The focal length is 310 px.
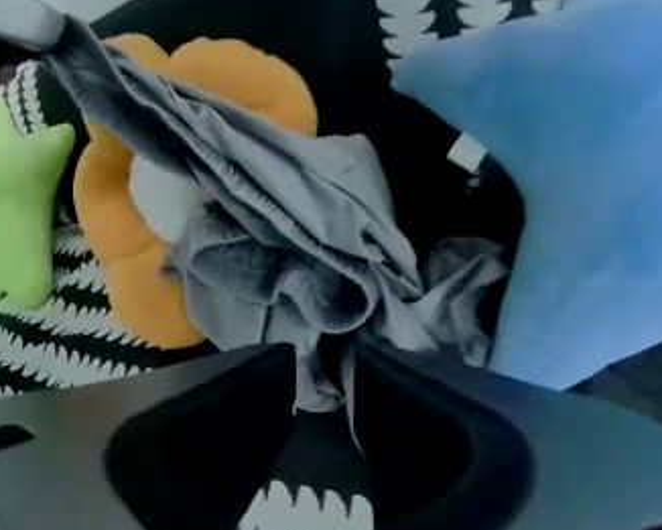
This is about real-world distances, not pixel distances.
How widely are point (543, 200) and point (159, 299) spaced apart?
0.31 m

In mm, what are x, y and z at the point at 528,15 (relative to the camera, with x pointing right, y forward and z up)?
(171, 175, 195)

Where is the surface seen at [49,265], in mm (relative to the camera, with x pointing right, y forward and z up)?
(-400, 354, -23)

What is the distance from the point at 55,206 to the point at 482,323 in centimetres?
58.0

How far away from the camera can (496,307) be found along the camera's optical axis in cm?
22.8

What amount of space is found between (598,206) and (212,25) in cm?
34.5

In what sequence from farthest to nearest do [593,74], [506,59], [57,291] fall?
1. [57,291]
2. [506,59]
3. [593,74]

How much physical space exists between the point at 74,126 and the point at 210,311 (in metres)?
0.34

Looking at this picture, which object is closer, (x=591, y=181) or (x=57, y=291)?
(x=591, y=181)

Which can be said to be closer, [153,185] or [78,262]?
[153,185]

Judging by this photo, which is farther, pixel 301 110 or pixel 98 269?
pixel 98 269

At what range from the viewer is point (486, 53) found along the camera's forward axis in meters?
0.15

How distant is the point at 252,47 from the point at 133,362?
1.038ft

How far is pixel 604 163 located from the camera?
0.407 ft

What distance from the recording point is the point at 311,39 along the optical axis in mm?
222

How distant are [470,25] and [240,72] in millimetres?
198

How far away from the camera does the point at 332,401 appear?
22.6 cm

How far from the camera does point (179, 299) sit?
10.20 inches

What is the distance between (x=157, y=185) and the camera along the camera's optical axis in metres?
0.26

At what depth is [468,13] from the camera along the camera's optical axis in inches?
7.35

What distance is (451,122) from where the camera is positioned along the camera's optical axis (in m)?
0.19

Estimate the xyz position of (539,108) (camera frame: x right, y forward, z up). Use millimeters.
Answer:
(121, 141, 82)

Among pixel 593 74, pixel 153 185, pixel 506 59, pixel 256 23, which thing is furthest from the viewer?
pixel 153 185
